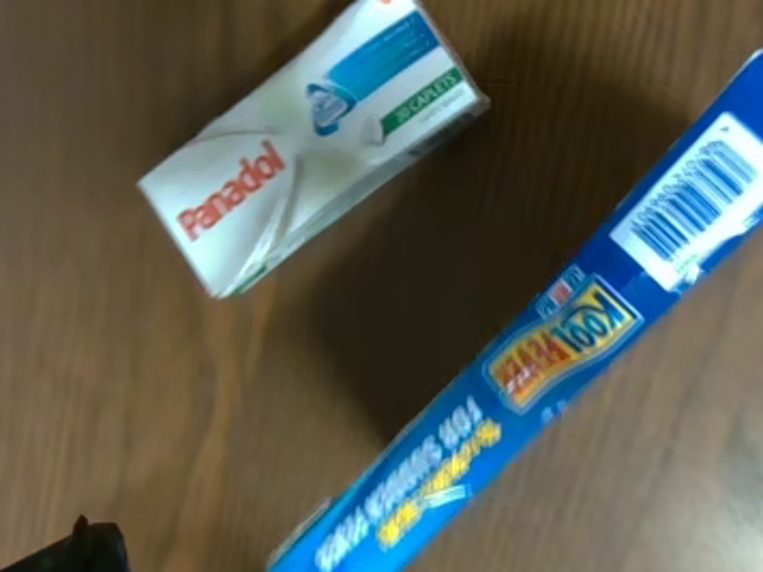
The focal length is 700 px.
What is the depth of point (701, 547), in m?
0.254
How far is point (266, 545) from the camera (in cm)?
29.4
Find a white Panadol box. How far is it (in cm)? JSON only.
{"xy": [339, 121], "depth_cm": 22.9}
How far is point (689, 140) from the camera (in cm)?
14.2
